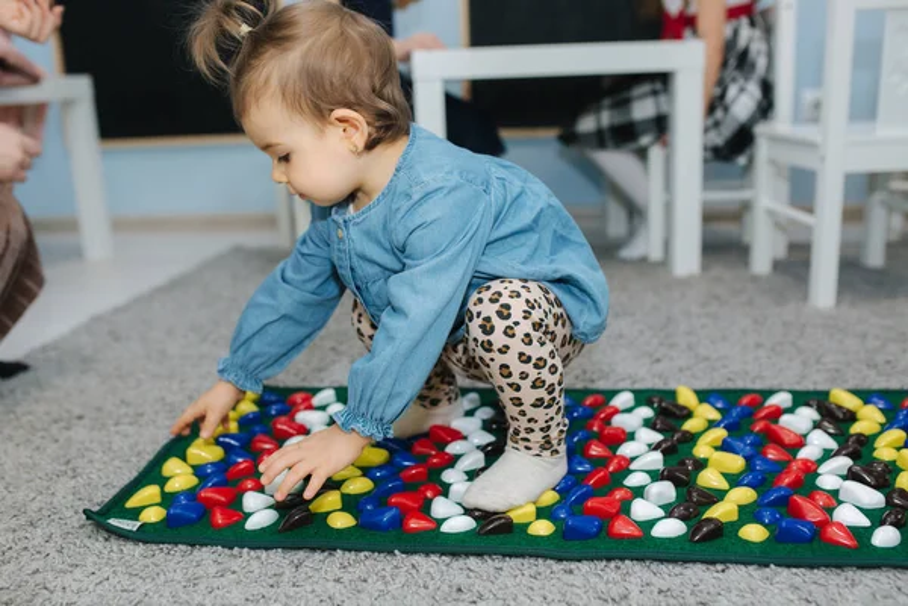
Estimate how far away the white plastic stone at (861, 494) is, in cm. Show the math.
Endpoints: (839, 488), (885, 505)
Physical span: about 4.7 cm
Span in pixels = sqrt((885 - 839)^2 + (505 - 488)^2) = 49 px
Focal length: about 860 px
Depth = focal length * physical span / span in pixels = 860 * 4.7 / 49 = 82.5 cm
